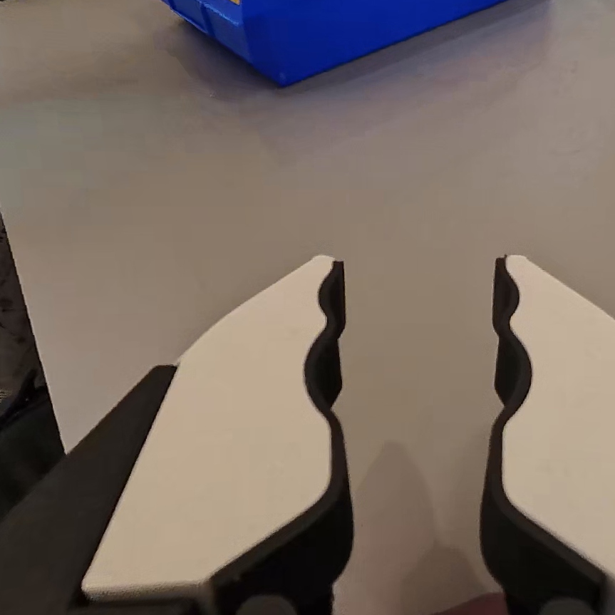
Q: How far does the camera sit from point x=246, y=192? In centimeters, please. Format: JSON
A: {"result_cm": 33}
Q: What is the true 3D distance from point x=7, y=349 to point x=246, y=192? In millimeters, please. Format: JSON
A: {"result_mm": 506}
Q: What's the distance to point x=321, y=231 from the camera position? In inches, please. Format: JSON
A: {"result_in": 12}
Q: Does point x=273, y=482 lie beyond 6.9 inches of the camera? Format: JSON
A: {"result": false}
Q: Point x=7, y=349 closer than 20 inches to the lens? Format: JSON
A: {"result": false}
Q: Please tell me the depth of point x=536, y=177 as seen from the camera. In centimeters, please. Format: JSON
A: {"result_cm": 29}
